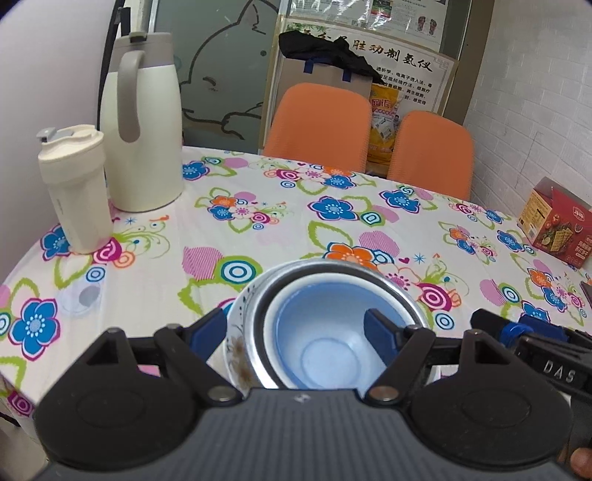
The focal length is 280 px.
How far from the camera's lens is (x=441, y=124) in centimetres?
91.9

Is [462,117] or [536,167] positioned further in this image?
[462,117]

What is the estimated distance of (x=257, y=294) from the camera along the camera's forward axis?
0.184 meters

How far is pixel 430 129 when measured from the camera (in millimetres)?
925

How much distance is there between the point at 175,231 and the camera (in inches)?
13.27

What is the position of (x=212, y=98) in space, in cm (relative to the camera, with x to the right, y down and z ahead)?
(-53.1, -84.3, 135.4)

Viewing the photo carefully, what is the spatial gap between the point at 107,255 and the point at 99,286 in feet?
0.172

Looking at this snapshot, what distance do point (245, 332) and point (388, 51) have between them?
1474 millimetres

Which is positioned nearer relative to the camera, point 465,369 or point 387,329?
point 465,369

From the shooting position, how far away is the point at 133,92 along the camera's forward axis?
0.220m

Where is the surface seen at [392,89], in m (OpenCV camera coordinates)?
(0.446, -0.805, 1.209)

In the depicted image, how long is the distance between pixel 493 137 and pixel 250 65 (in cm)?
128.2

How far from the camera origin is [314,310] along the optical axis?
0.666 ft

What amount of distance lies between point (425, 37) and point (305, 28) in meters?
0.614

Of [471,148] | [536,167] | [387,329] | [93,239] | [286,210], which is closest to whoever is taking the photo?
[387,329]

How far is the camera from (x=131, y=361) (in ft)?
0.222

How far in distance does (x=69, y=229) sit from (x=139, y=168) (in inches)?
5.04

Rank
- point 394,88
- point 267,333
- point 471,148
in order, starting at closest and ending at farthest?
1. point 267,333
2. point 471,148
3. point 394,88

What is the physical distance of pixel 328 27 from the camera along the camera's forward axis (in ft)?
3.462

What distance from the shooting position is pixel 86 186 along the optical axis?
226 mm

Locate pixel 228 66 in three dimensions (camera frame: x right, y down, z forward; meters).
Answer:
(-0.426, -0.983, 1.238)

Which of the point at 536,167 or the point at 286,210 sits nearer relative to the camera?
the point at 286,210

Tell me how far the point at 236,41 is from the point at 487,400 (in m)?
1.633
